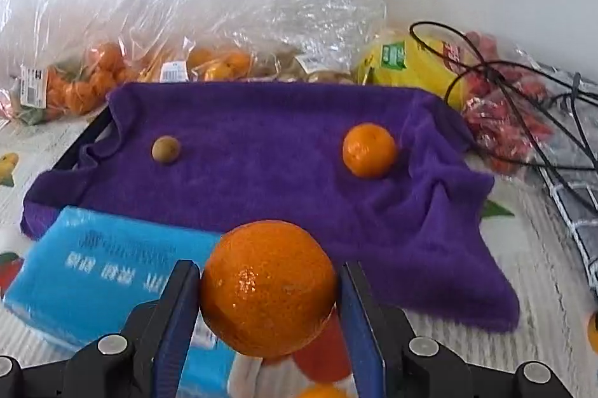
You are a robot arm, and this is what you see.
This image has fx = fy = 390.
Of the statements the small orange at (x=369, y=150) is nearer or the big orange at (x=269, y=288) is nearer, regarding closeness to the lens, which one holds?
the big orange is nearer
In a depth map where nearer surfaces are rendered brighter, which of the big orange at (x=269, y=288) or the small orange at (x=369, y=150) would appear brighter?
the big orange
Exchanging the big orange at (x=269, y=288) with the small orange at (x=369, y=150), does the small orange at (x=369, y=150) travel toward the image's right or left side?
left
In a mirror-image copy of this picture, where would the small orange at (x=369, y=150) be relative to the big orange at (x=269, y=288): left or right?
left
